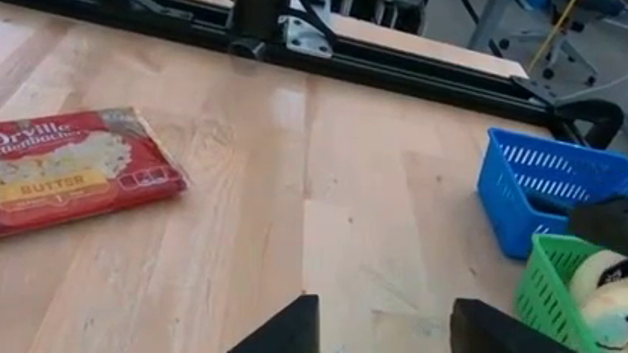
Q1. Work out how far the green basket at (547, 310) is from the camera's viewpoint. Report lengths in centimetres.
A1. 32cm.

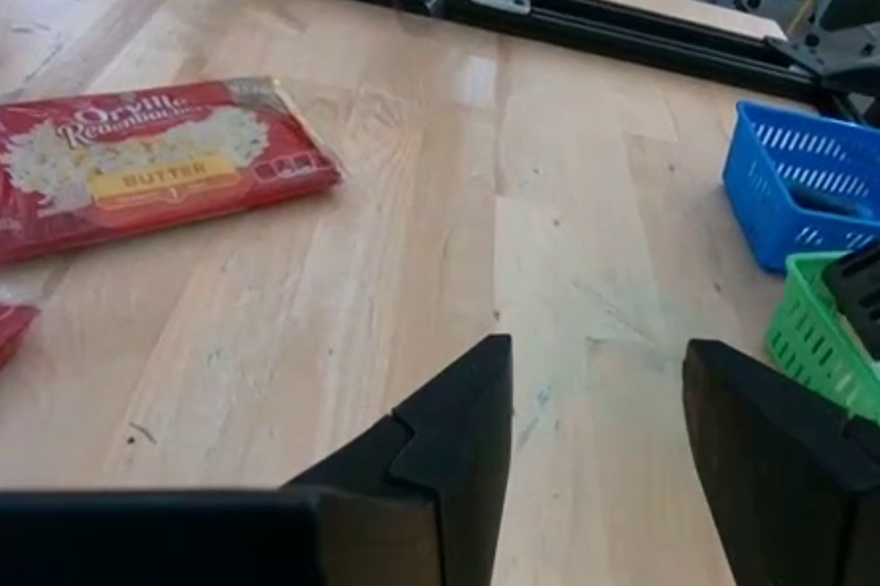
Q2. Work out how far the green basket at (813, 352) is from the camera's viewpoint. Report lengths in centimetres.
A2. 30cm.

